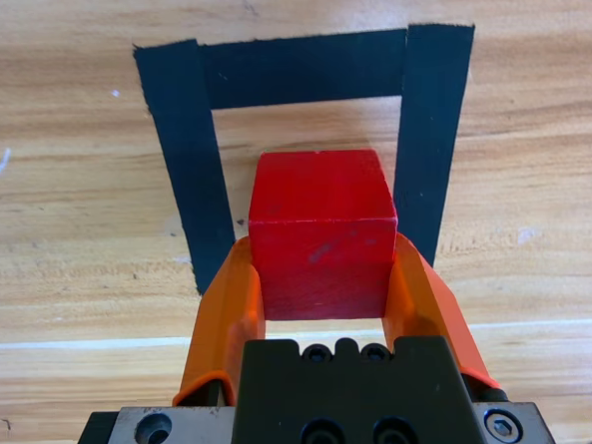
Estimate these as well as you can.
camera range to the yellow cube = not found
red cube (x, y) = [321, 234]
